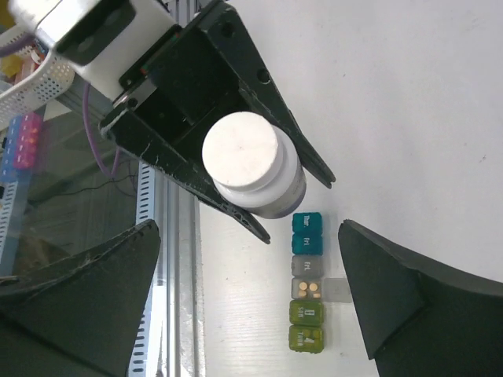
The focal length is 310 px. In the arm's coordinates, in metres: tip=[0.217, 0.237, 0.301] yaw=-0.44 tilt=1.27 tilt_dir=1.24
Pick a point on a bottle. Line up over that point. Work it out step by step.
Bottle: at (250, 159)
Spot straight below the gripper: (325, 278)
Gap right in the picture ~ 0.006 m (as if seen from straight overhead; perspective puts the point's pixel left of the landing spot)
Gap up in the picture ~ 0.029 m
Picture right, in the arm's axes = (cos(yaw), sin(yaw)) = (cos(-0.44), sin(-0.44)) = (0.905, -0.426)
Picture up, in the arm's axes = (-sin(yaw), cos(yaw)) = (0.426, 0.905)
Move = gap right * picture right + gap up * picture up = 0.006 * (0.905, -0.426) + 0.029 * (0.426, 0.905) = (0.018, 0.024) m
Target = tip + move = (0.217, 0.237) + (0.018, 0.024) = (0.235, 0.261) m
Distance to move = sqrt(0.018**2 + 0.024**2) = 0.030 m
Lined up already (within 0.02 m)? 0.030 >= 0.02, so no
